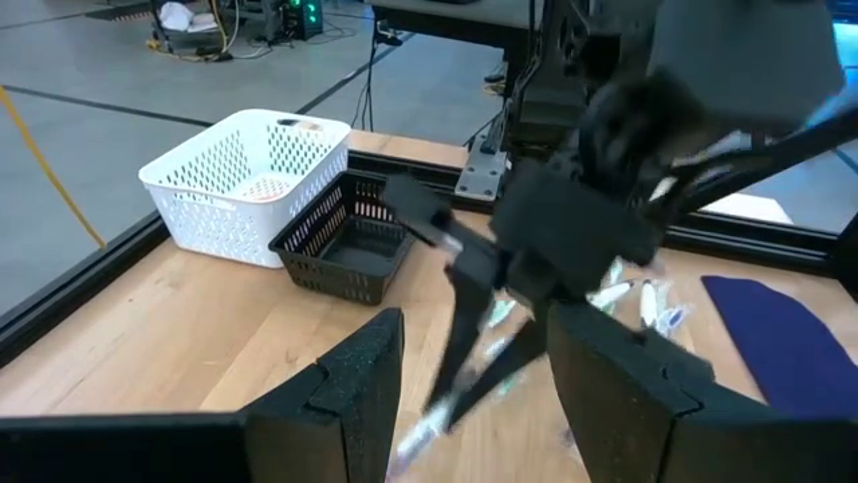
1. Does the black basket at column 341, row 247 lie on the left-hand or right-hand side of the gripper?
Easy: left.
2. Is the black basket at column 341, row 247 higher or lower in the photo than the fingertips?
The black basket at column 341, row 247 is higher in the photo.
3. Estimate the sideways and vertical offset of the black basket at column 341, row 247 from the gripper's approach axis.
You'd move 4.3 in to the left and 4.1 in down.
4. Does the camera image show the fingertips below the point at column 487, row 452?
No.
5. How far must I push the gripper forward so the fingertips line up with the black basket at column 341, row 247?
The black basket at column 341, row 247: 13.4 in.
